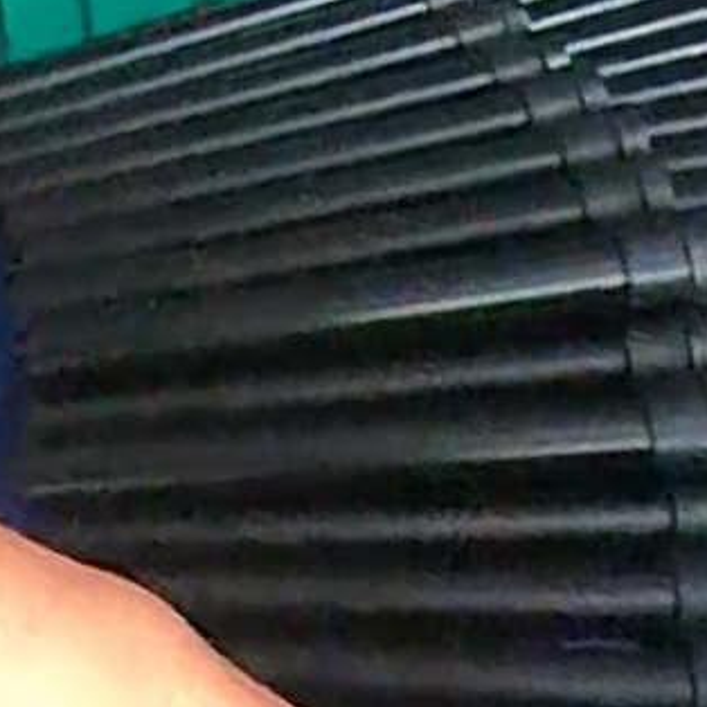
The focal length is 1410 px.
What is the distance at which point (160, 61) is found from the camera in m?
0.629

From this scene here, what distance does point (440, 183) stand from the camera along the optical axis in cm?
55.4

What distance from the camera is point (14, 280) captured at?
542 mm

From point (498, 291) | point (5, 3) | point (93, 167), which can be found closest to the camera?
point (498, 291)

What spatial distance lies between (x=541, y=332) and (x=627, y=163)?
0.264 ft

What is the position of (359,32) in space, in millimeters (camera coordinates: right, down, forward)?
(2, -145, 629)

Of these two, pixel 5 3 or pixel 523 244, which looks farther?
pixel 5 3

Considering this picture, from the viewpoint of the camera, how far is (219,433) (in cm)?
50.9

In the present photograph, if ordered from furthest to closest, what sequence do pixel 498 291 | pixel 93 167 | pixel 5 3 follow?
pixel 5 3, pixel 93 167, pixel 498 291

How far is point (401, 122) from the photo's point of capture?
0.585 metres

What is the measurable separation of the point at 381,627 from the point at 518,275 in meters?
0.135

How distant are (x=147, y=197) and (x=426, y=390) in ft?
0.484

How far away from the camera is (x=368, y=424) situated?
1.668 ft

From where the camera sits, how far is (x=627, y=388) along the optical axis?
0.496m

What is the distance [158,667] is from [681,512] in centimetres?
25.7

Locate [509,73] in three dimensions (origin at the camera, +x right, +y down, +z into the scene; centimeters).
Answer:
(6.7, -11.9, 59.2)

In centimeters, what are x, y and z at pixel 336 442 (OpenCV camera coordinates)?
(-0.6, 3.1, 50.6)

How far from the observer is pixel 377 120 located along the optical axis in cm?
58.6

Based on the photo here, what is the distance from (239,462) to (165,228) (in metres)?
0.109

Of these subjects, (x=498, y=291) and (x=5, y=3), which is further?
(x=5, y=3)

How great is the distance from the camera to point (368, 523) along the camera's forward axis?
497 mm

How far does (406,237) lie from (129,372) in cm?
11.4

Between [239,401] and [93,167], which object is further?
[93,167]
